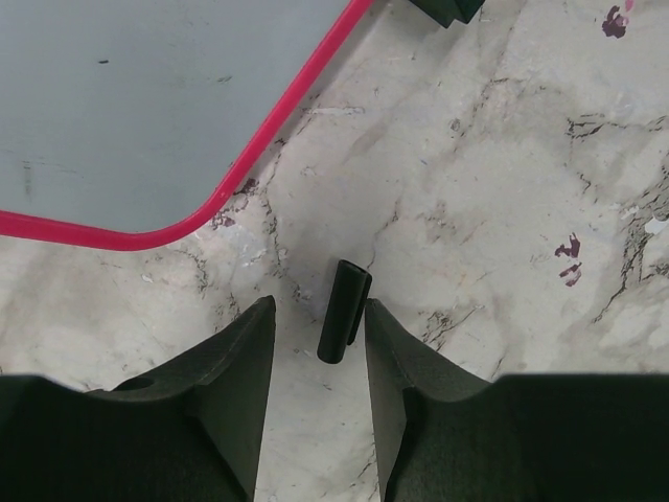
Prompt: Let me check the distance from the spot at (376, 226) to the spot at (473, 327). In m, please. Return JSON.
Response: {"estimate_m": 0.060}

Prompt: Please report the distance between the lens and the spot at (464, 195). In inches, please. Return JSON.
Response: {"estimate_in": 6.0}

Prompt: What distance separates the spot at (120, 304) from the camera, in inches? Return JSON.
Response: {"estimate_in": 6.5}

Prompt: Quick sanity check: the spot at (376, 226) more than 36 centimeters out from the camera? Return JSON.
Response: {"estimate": false}

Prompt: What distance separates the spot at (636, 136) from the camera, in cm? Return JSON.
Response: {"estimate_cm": 14.8}

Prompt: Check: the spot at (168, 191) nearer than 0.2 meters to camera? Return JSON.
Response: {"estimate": true}

